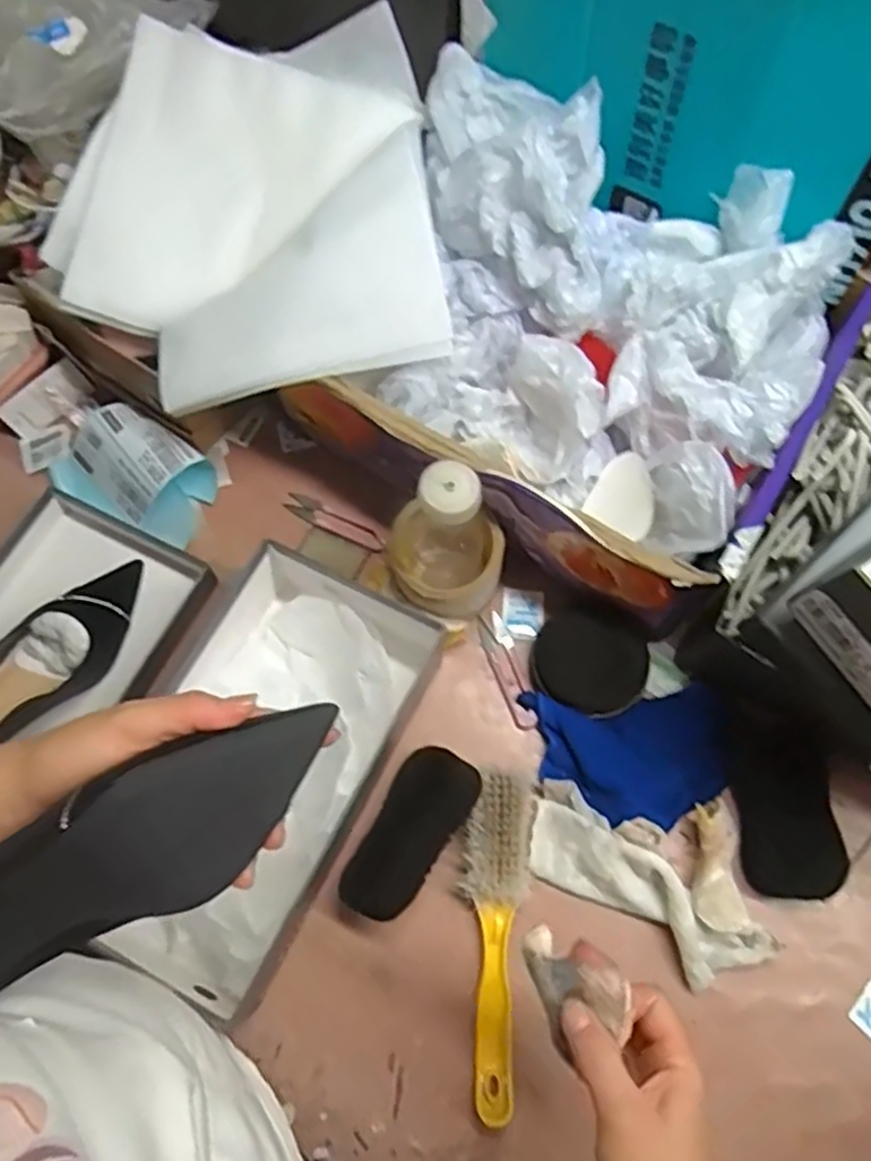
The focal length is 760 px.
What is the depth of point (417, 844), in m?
0.539
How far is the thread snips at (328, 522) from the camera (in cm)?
68.6
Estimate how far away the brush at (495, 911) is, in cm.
54.6
